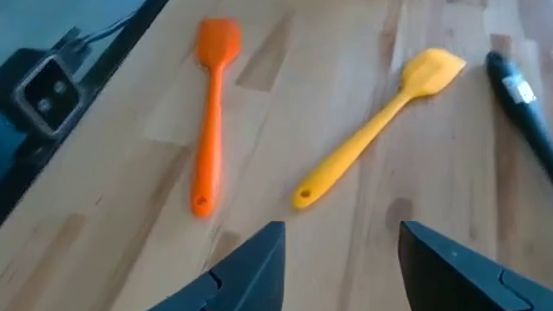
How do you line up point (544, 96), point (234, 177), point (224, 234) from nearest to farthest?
point (224, 234) → point (234, 177) → point (544, 96)

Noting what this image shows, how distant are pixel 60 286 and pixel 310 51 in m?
0.261

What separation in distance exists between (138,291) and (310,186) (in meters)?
0.123

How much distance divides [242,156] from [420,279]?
0.211 metres

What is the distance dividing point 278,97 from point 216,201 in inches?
4.09

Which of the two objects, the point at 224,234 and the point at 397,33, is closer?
the point at 224,234

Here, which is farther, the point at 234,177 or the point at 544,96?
the point at 544,96

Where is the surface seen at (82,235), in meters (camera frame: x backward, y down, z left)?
(-0.255, 0.052, 0.123)

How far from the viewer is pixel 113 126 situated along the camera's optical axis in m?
0.308

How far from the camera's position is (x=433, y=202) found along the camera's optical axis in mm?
259

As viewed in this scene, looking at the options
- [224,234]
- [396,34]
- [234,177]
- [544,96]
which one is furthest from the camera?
[396,34]

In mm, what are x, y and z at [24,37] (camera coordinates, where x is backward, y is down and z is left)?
(-1678, -480, 1025)

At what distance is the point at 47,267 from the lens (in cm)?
24.4

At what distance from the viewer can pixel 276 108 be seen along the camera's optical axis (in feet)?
1.026

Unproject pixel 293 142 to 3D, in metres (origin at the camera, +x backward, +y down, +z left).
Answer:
(-0.293, -0.010, -0.013)

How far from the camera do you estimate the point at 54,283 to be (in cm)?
23.8

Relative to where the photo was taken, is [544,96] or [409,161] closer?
[409,161]

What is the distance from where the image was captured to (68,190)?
27.6 centimetres

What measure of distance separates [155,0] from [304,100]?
0.651 ft

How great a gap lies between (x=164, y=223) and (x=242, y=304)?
209 mm

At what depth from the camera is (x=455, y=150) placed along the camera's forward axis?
28.3cm

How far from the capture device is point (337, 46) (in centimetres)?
35.5

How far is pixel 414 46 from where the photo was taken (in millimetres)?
353
